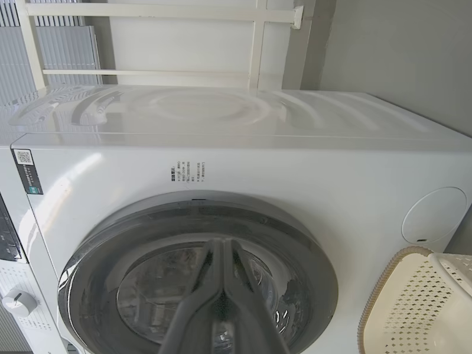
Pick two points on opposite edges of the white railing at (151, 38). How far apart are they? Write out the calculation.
Real span ≈ 82.8 cm
Opposite edges: (23, 38), (262, 38)
Span in pixels = 262 - 23 = 239 px
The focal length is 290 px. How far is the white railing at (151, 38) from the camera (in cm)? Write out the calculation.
Depth = focal length × real span / span in pixels = 290 × 82.8 / 239 = 100.5 cm
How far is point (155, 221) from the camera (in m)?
0.36
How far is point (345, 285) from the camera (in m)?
0.53
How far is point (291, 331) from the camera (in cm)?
53.4
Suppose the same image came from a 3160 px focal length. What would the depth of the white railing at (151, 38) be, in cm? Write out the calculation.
Depth = focal length × real span / span in pixels = 3160 × 82.8 / 239 = 1094.8 cm
